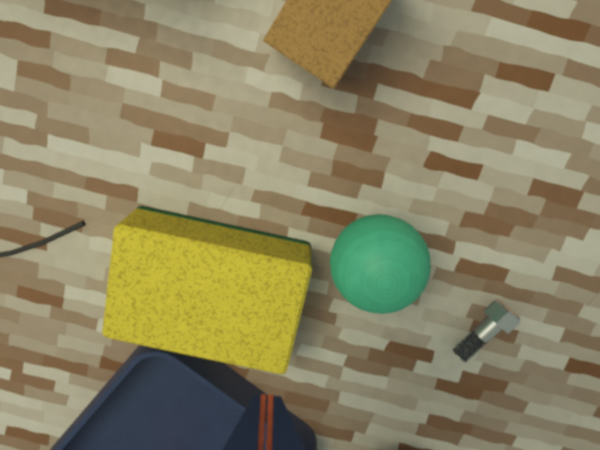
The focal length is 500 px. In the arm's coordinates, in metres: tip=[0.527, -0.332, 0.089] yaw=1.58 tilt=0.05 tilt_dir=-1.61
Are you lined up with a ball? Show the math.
Ball: at (379, 263)
Where the gripper would land: (280, 286)
Offset right in the image ≈ 0.051 m
Offset up in the image ≈ 0.024 m
Image right, in the arm's axes = (cos(yaw), sin(yaw)) = (cos(1.58), sin(1.58)) = (-0.009, 1.000)
Image up, in the arm's axes = (-sin(yaw), cos(yaw)) = (-1.000, -0.009)
Move = offset right × image right + offset up × image up = 0.051 × (-0.009, 1.000) + 0.024 × (-1.000, -0.009) = (-0.024, 0.051) m
New position = tip + move = (0.527, -0.332) + (-0.024, 0.051) = (0.503, -0.281) m
Distance to move = √((-0.024)² + 0.051²) = 0.056 m
Lined up (within 0.02 m)? 0.056 ≥ 0.02, so no
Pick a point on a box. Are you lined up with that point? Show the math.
Box: at (331, 20)
Where the gripper would land: (280, 286)
Offset right in the image ≈ 0.016 m
Offset up in the image ≈ 0.139 m
Image right, in the arm's axes = (cos(yaw), sin(yaw)) = (cos(1.58), sin(1.58)) = (-0.009, 1.000)
Image up, in the arm's axes = (-sin(yaw), cos(yaw)) = (-1.000, -0.009)
Move = offset right × image right + offset up × image up = 0.016 × (-0.009, 1.000) + 0.139 × (-1.000, -0.009) = (-0.139, 0.015) m
New position = tip + move = (0.527, -0.332) + (-0.139, 0.015) = (0.388, -0.317) m
Distance to move = √((-0.139)² + 0.015²) = 0.140 m
Lined up (within 0.02 m)? 0.140 ≥ 0.02, so no
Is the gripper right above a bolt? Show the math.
Bolt: at (487, 329)
Where the gripper would land: (280, 286)
Offset right in the image ≈ 0.130 m
Offset up in the image ≈ -0.032 m
Image right, in the arm's axes = (cos(yaw), sin(yaw)) = (cos(1.58), sin(1.58)) = (-0.009, 1.000)
Image up, in the arm's axes = (-sin(yaw), cos(yaw)) = (-1.000, -0.009)
Move = offset right × image right + offset up × image up = 0.130 × (-0.009, 1.000) + (-0.032) × (-1.000, -0.009) = (0.031, 0.130) m
New position = tip + move = (0.527, -0.332) + (0.031, 0.130) = (0.558, -0.202) m
Distance to move = √(0.031² + 0.130²) = 0.134 m
Lined up (within 0.02 m)? 0.134 ≥ 0.02, so no
